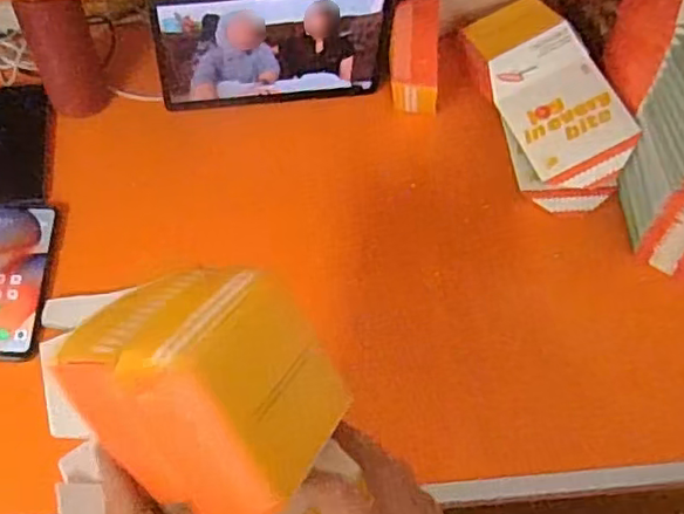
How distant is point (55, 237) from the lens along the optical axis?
0.704 meters

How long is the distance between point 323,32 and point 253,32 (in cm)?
7.7

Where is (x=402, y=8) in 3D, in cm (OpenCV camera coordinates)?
(5.9, -25.8, 74.4)

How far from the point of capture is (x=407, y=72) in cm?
74.7

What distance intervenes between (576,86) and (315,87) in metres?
0.275

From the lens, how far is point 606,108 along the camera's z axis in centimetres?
76.0

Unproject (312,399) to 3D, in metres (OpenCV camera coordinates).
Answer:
(-0.018, 0.078, 0.390)

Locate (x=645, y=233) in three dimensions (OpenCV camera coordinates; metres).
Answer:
(0.295, -0.024, 0.742)

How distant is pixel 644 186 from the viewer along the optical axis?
2.435 ft

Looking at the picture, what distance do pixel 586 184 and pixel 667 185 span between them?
0.075m

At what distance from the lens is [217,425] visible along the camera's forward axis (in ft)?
1.109

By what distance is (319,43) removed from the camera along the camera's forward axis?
0.750 metres

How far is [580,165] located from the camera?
0.761 m

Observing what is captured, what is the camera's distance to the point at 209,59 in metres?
0.735

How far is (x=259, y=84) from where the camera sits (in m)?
0.782
